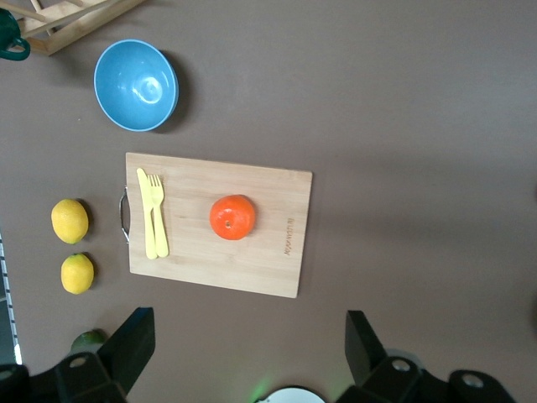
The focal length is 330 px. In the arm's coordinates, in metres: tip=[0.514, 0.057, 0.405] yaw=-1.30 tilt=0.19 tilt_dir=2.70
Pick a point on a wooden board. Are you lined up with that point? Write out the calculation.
Wooden board: pixel (262, 264)
Going straight down, the gripper lands at: (295, 186)
Error right in the picture: about -0.061 m
Error up in the picture: about -0.146 m
Picture right, in the arm's axes = (cos(yaw), sin(yaw)) = (cos(-1.30), sin(-1.30)) = (0.267, -0.964)
Picture up, in the arm's axes = (-sin(yaw), cos(yaw)) = (0.964, 0.267)
Move = error right * picture right + error up * picture up = -0.061 * (0.267, -0.964) + (-0.146) * (0.964, 0.267) = (-0.157, 0.020) m
New position = tip + move = (0.514, 0.057) + (-0.157, 0.020) = (0.357, 0.077) m
Distance to move = sqrt((-0.157)^2 + 0.020^2) = 0.158 m
Lined up (within 0.02 m)? 0.158 >= 0.02, so no
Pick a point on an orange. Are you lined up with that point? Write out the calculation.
Orange: pixel (232, 217)
Going straight down, the gripper lands at: (295, 186)
Error right in the picture: about -0.098 m
Error up in the picture: about -0.040 m
Picture right, in the arm's axes = (cos(yaw), sin(yaw)) = (cos(-1.30), sin(-1.30)) = (0.267, -0.964)
Picture up, in the arm's axes = (-sin(yaw), cos(yaw)) = (0.964, 0.267)
Move = error right * picture right + error up * picture up = -0.098 * (0.267, -0.964) + (-0.040) * (0.964, 0.267) = (-0.065, 0.084) m
New position = tip + move = (0.514, 0.057) + (-0.065, 0.084) = (0.449, 0.141) m
Distance to move = sqrt((-0.065)^2 + 0.084^2) = 0.106 m
Lined up (within 0.02 m)? 0.106 >= 0.02, so no
